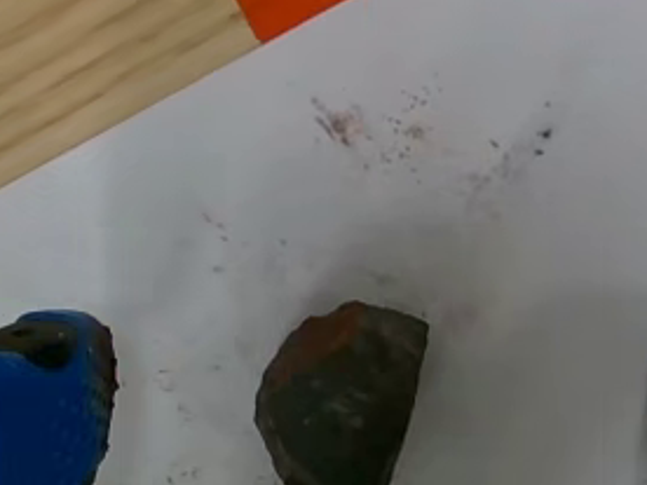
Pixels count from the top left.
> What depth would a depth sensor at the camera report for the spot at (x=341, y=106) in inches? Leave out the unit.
4.2
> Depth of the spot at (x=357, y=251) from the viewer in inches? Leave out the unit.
4.5
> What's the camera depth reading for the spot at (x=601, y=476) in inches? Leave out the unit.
4.8
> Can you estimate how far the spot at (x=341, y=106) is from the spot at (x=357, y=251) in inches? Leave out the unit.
0.7
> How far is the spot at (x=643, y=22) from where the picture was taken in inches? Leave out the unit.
4.0
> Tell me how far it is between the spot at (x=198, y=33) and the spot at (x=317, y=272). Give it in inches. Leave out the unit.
1.2
